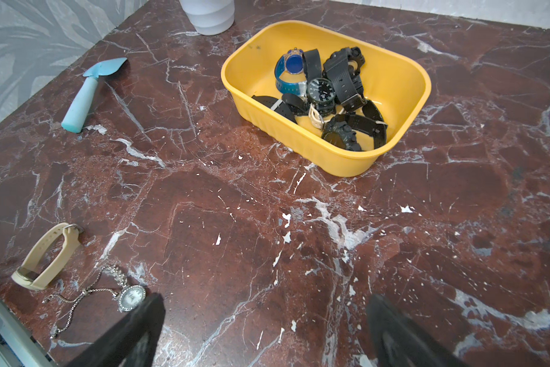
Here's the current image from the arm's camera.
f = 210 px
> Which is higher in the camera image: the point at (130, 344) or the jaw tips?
the jaw tips
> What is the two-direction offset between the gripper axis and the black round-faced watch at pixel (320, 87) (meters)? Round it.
0.08 right; 0.07 up
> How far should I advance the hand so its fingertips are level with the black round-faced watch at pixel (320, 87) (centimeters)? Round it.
25
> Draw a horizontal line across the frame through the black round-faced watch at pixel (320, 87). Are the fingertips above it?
no
